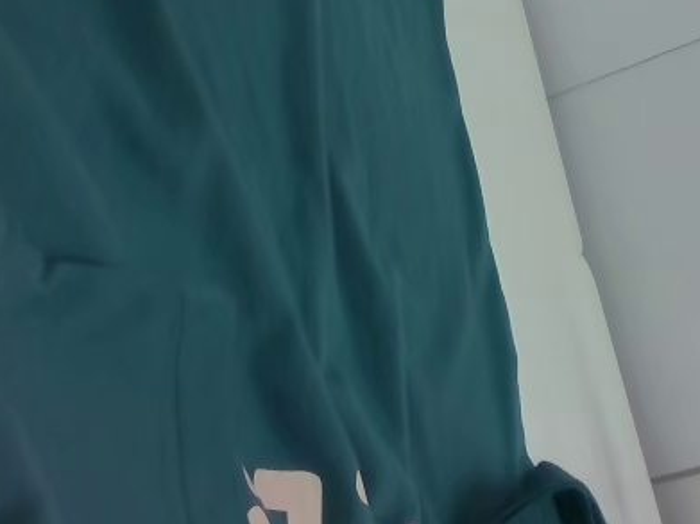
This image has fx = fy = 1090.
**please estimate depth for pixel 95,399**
Roughly 26.0 centimetres

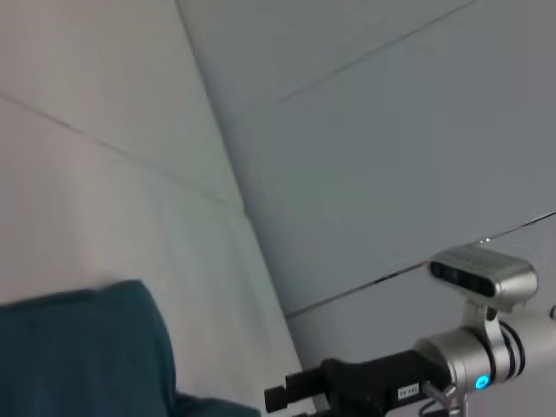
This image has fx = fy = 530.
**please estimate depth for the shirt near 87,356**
Roughly 39.9 centimetres

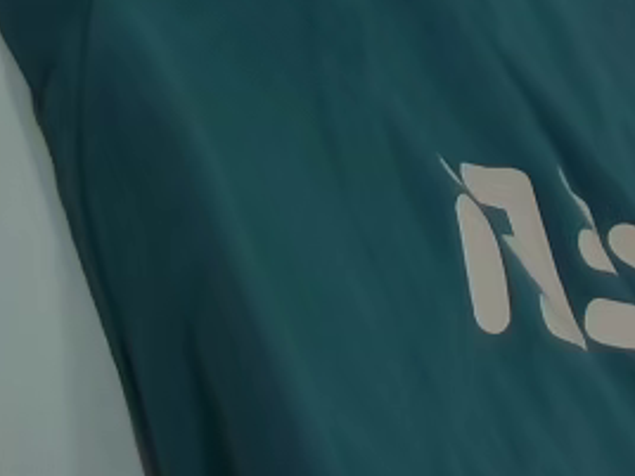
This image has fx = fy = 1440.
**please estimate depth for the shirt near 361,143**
Roughly 32.5 centimetres

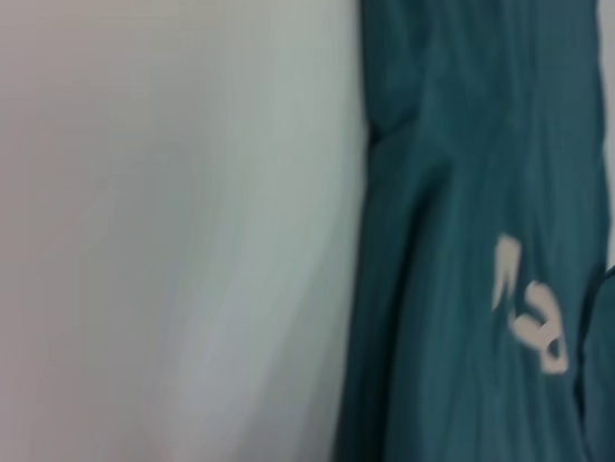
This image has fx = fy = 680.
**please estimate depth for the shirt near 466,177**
Roughly 30.6 centimetres

